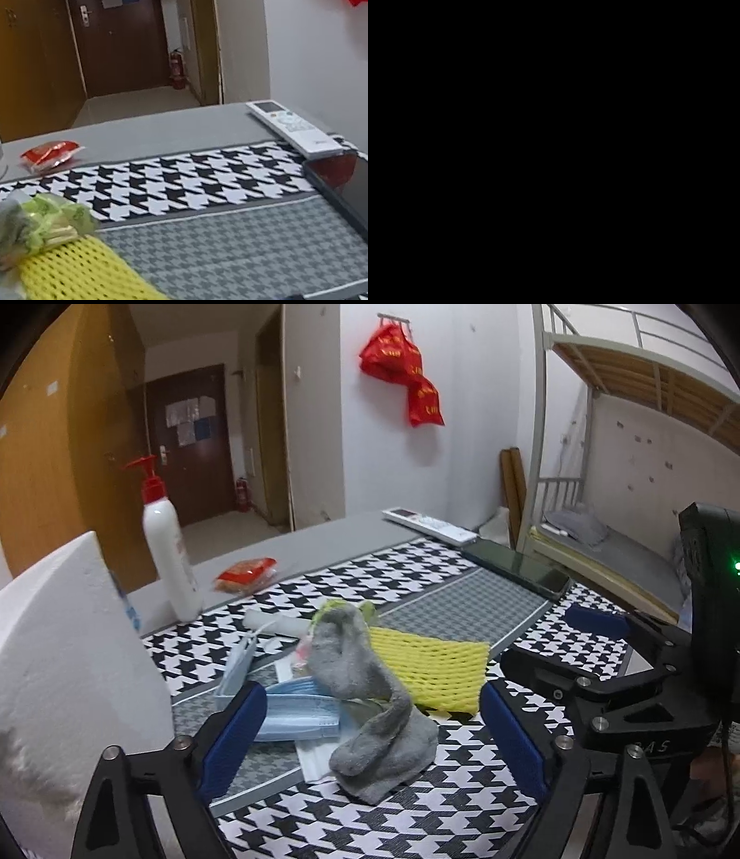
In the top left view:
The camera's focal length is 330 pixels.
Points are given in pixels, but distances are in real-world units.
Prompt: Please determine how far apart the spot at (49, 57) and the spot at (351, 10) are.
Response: Just about 2.27 m.

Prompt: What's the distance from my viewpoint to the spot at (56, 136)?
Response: Approximately 0.51 m.

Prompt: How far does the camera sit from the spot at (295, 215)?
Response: About 0.27 m from the camera.

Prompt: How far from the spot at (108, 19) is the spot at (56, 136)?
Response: Around 3.44 m, point to point.

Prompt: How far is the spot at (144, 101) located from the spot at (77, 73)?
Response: That's roughly 0.85 m.

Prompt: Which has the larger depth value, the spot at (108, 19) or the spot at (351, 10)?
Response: The spot at (108, 19) is farther.

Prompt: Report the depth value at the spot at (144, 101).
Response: I'd estimate 3.47 m.

